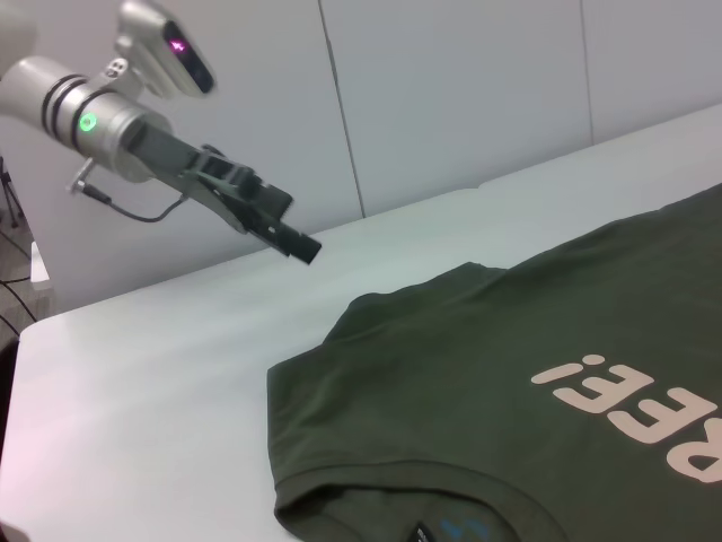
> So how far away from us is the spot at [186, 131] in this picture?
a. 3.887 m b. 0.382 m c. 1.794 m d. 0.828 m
d
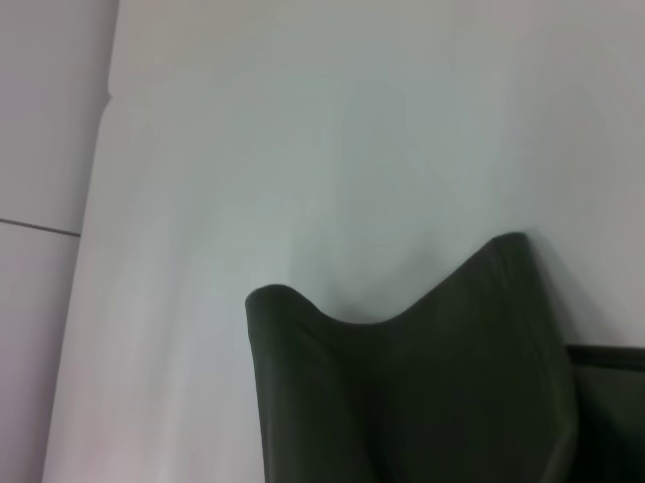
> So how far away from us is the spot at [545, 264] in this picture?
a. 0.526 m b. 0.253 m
b
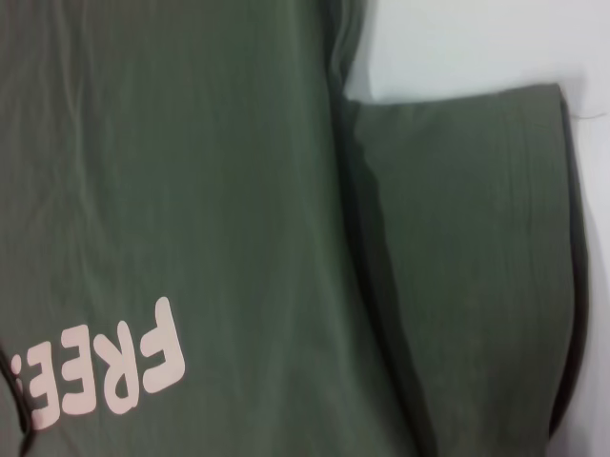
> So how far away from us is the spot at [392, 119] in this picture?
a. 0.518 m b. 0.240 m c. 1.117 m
b
